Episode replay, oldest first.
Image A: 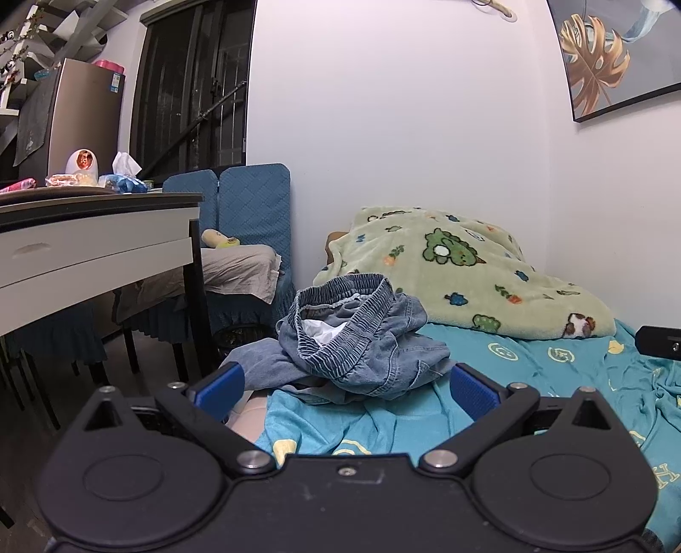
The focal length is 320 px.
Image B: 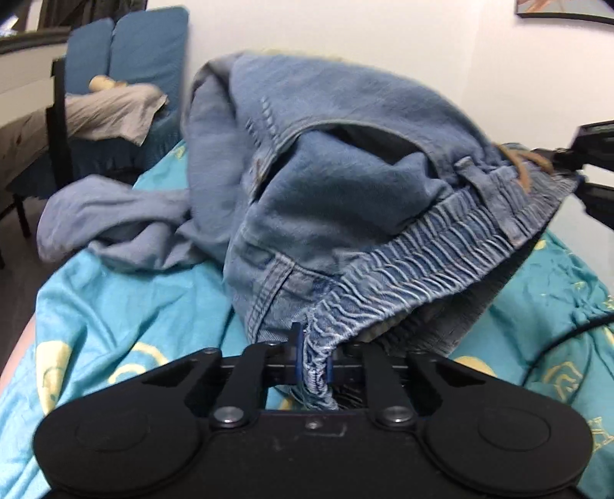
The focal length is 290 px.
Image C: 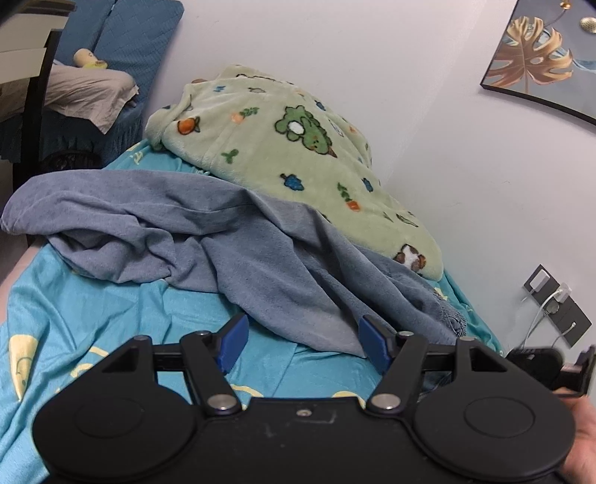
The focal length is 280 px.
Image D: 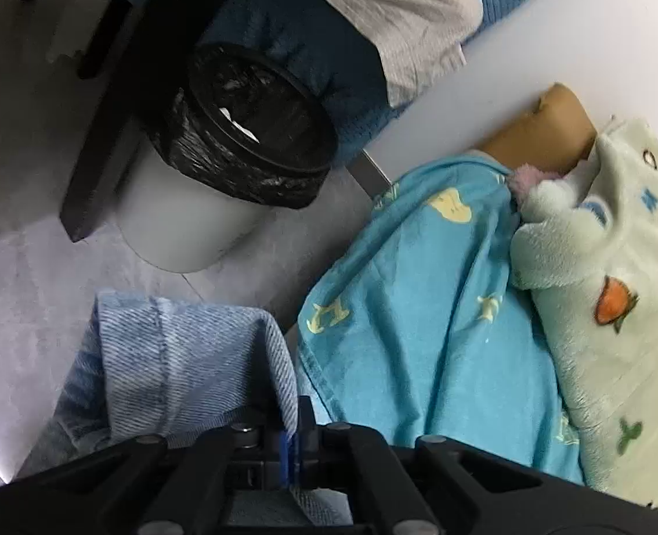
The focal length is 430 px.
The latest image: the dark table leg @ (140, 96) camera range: 36 cm.
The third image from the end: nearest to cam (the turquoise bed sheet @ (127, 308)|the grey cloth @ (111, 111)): The turquoise bed sheet.
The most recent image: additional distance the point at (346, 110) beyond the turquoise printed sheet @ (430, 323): 26 cm.
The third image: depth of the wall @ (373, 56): 100 cm.
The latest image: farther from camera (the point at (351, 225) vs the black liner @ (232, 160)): The point at (351, 225).
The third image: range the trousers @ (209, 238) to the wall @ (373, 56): 118 cm.
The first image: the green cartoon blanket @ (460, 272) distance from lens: 85 cm.
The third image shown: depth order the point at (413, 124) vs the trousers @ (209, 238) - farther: The point at (413, 124).
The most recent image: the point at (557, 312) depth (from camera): 35 cm.
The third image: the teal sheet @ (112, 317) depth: 23 cm.
